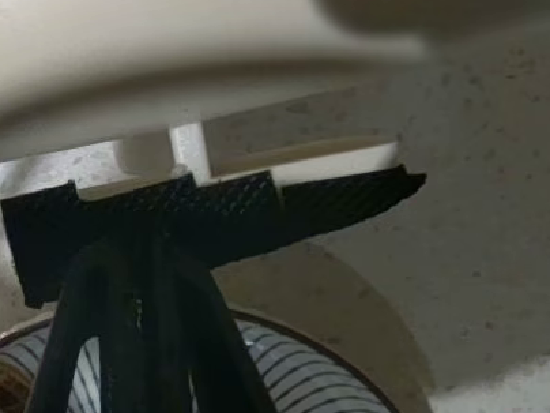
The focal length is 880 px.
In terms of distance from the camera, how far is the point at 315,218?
13.1cm

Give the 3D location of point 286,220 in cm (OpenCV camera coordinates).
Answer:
(0.1, 0.2, 12.9)

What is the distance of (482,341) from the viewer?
0.298m

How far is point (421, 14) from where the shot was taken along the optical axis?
0.370 feet

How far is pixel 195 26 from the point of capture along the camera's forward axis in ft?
0.343

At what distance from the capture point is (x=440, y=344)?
296mm

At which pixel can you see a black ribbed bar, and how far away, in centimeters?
(332,201), 13.2 centimeters

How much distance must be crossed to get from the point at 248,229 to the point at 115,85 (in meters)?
0.032

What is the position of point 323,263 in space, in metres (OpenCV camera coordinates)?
(0.013, 0.018, 0.281)

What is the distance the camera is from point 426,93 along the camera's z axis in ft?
0.908

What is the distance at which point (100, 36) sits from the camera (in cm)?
10.2

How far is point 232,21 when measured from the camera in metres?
0.106
